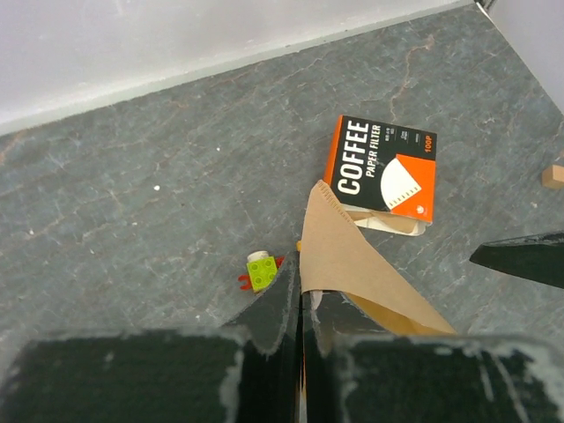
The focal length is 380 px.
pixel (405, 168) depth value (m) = 0.48
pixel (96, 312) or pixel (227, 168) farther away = pixel (227, 168)
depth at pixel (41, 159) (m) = 0.52
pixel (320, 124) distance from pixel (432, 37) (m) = 0.27
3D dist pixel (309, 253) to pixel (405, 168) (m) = 0.38
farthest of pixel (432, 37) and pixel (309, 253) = pixel (432, 37)
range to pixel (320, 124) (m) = 0.56
